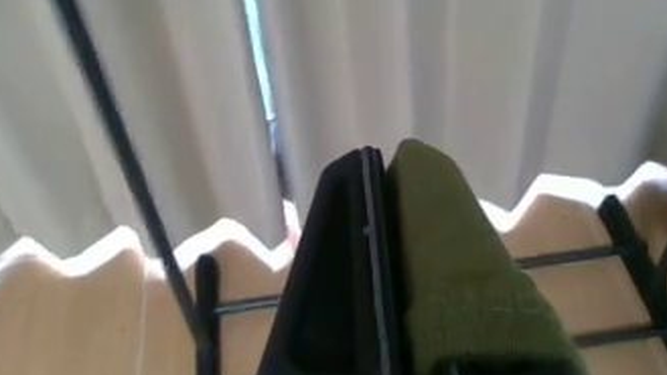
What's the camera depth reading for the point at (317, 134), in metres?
1.069 m.
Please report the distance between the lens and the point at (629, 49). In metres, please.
1.013 m.
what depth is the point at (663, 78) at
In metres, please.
1.049 m.
